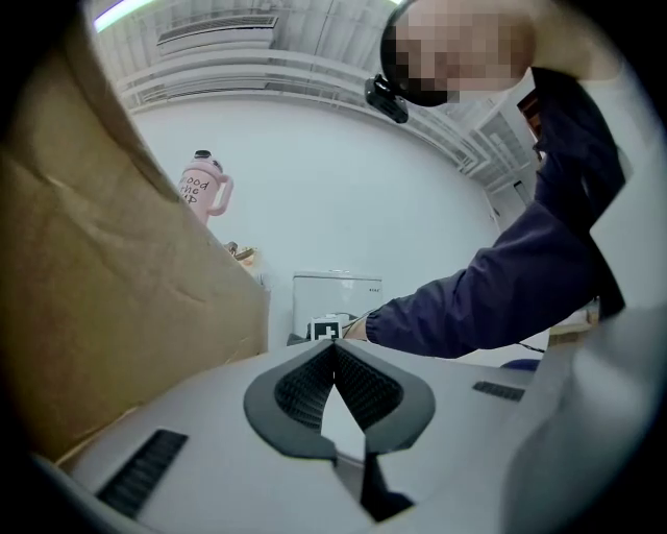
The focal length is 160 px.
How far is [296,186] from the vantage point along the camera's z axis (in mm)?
889

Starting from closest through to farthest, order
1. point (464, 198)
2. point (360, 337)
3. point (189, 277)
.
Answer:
point (189, 277) < point (360, 337) < point (464, 198)

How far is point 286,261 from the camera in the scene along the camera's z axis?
29.74 inches

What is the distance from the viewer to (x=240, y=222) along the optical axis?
0.733 meters

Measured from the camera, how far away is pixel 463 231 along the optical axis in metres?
1.345

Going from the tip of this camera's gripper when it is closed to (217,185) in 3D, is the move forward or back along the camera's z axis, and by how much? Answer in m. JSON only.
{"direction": "forward", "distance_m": 0.174}

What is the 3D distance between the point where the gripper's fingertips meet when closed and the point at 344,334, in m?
0.233

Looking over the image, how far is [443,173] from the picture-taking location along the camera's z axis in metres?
1.552

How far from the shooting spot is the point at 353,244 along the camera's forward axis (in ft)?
2.953

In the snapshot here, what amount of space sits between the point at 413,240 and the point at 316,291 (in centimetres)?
86.6

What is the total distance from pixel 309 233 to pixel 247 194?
424 mm

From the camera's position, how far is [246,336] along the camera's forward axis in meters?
0.276

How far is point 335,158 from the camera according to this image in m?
1.055

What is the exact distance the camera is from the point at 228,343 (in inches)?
7.02

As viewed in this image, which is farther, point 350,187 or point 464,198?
point 464,198

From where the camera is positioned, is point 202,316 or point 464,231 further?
point 464,231

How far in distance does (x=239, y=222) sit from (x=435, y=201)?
1623 millimetres

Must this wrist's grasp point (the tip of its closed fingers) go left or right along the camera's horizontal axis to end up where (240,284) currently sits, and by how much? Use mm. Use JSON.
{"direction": "left", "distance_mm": 147}

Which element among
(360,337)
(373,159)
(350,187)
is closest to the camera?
(360,337)

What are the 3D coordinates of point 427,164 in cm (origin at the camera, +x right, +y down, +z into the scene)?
(111.2, -118.9, 148.4)

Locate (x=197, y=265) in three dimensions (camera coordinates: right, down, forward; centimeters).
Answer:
(-10.1, 0.0, 9.7)

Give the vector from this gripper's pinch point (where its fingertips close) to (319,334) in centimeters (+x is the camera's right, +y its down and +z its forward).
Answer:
(-3.5, 8.8, 19.8)

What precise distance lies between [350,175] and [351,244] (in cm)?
55.4

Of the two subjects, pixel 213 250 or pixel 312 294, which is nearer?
pixel 213 250

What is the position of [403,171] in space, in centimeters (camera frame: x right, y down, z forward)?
(66.7, -88.4, 127.0)

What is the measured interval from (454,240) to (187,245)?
1714mm

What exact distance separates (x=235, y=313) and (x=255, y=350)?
0.839 ft
